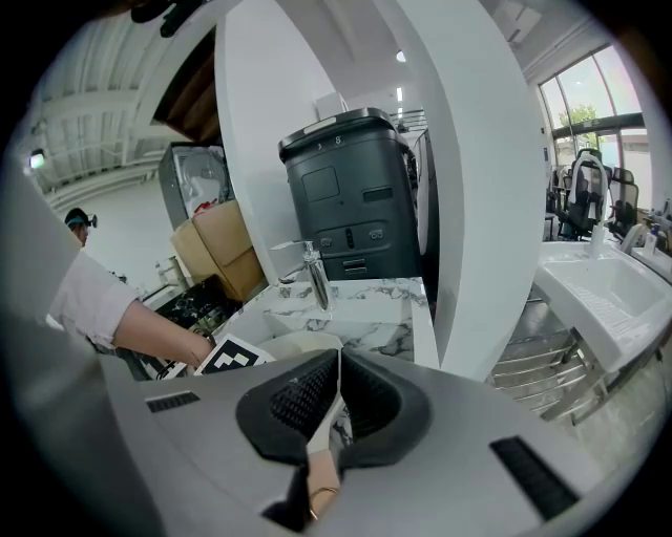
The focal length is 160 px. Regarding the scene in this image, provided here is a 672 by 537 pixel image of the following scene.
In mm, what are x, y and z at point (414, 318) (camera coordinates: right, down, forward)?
(123, 79, 238)

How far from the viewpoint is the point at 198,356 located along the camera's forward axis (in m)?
0.15

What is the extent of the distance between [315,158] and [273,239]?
47.0cm

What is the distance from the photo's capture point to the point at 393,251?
667mm

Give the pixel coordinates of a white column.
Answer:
(473, 158)

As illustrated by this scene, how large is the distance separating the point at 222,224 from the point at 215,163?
4.226ft

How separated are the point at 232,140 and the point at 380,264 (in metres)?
0.95

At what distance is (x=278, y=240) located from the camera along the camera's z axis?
0.87m

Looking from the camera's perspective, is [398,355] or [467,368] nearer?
[398,355]

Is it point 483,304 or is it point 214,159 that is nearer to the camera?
point 483,304

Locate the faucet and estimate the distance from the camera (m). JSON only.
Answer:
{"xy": [313, 276], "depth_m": 0.346}

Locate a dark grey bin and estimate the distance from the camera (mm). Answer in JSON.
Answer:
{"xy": [352, 194], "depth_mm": 609}

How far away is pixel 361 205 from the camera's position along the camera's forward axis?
61.8cm

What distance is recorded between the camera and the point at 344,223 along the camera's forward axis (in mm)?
670

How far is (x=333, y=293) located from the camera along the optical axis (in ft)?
1.35

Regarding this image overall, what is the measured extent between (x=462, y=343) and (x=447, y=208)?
393 mm

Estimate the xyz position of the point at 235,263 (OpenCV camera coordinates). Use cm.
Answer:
(-52.0, -3.1, 72.7)

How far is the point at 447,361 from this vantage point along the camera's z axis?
42.1 cm

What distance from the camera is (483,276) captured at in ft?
0.95

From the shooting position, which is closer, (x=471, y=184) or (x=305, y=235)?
(x=471, y=184)
